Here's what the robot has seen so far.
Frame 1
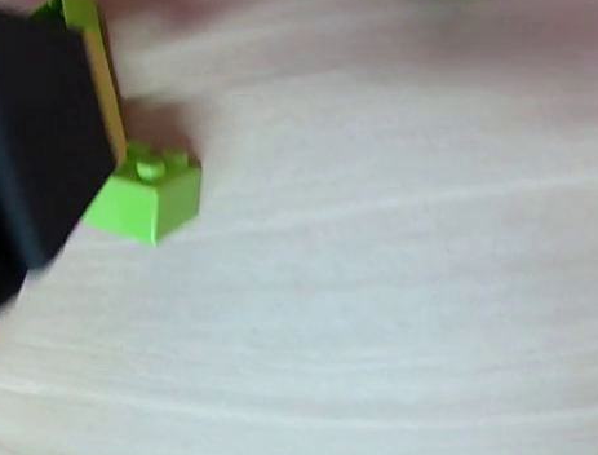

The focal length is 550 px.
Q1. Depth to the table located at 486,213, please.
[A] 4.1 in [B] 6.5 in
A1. [B]

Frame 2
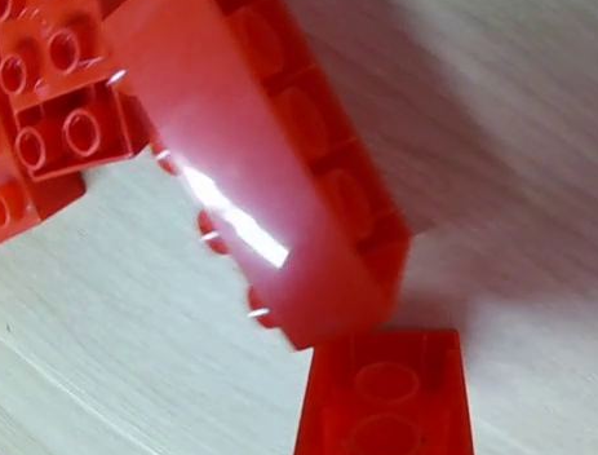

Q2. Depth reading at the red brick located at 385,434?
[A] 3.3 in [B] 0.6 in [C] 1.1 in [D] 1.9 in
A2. [A]

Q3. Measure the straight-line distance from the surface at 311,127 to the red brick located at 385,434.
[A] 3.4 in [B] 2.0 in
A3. [B]

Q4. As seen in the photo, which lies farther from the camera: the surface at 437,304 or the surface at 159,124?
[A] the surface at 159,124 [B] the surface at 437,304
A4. [B]

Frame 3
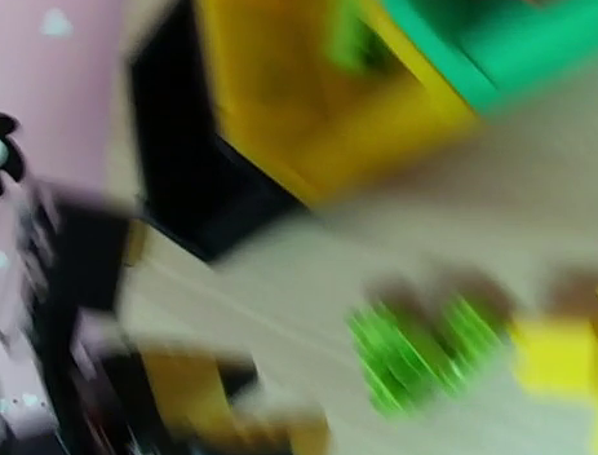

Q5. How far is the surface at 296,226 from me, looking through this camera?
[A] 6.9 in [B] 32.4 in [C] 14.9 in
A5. [C]

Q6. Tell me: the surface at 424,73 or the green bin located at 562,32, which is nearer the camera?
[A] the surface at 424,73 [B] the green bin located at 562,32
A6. [B]

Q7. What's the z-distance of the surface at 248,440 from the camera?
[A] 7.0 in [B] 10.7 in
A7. [A]

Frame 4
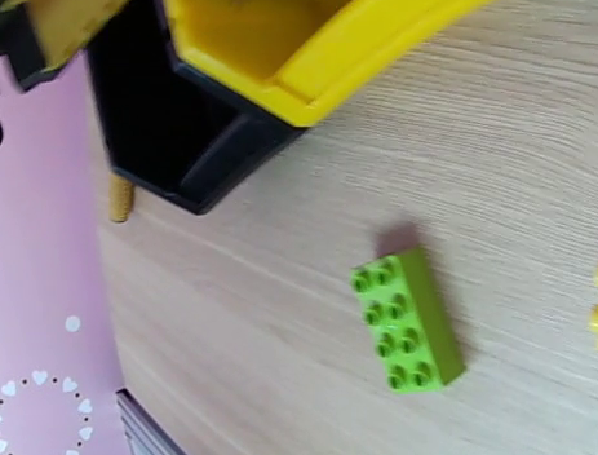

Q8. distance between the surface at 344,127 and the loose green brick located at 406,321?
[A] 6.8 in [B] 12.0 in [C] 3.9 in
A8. [C]

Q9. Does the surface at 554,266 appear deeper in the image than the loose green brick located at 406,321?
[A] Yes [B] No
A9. [B]

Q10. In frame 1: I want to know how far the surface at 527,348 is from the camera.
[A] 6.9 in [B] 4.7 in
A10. [A]

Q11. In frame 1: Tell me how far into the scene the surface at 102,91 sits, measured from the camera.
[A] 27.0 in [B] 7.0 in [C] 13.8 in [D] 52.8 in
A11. [B]

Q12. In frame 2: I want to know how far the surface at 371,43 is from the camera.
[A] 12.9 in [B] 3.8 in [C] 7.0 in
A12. [B]

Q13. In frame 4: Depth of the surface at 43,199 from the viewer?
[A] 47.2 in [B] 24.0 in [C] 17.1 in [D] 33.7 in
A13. [B]

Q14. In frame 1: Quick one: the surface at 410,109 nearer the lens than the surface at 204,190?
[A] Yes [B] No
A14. [A]

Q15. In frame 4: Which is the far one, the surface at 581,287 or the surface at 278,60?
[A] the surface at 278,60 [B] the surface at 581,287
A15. [A]

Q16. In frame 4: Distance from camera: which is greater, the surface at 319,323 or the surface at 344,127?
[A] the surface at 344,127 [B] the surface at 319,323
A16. [B]

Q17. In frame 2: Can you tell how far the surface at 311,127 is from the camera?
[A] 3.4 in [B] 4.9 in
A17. [A]

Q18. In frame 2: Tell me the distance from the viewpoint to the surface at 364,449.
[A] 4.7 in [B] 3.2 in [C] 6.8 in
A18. [B]

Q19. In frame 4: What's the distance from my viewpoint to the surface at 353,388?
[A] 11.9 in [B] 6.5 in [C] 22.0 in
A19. [A]

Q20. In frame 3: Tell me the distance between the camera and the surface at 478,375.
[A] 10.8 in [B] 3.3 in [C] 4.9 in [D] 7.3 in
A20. [A]

